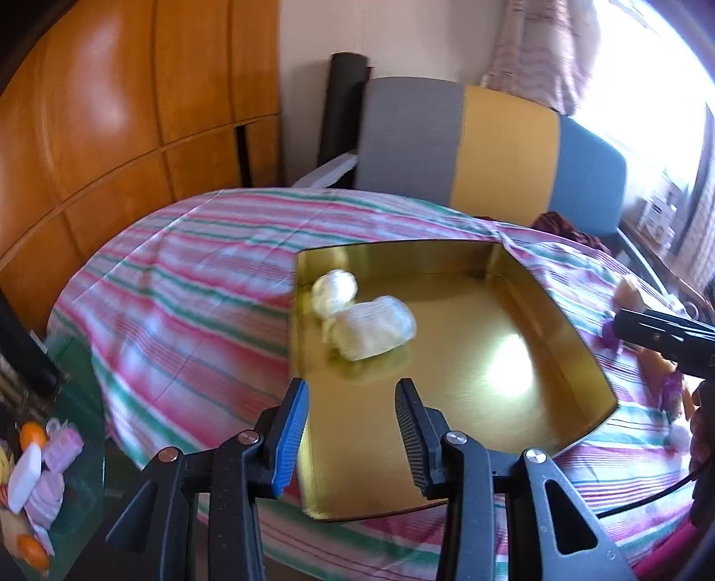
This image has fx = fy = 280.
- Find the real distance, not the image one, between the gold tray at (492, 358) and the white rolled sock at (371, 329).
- 13.8cm
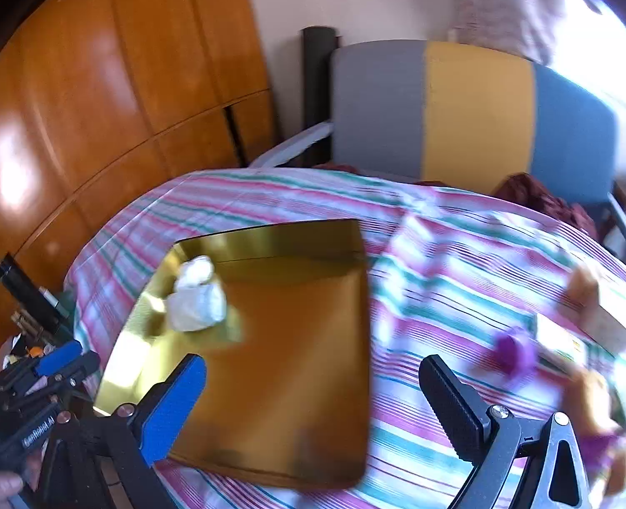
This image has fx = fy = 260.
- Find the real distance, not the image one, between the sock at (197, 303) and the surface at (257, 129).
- 122.5cm
